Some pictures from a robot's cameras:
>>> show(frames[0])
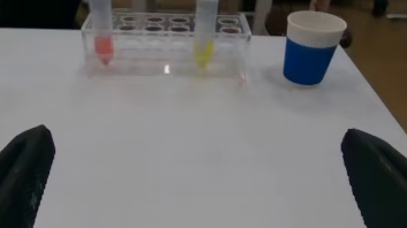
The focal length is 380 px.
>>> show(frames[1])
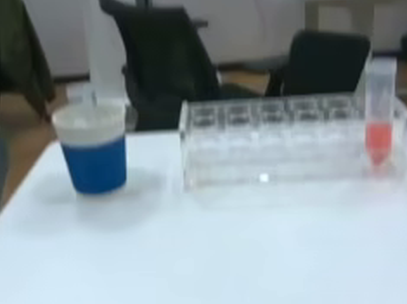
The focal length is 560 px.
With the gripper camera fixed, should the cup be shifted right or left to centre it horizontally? right
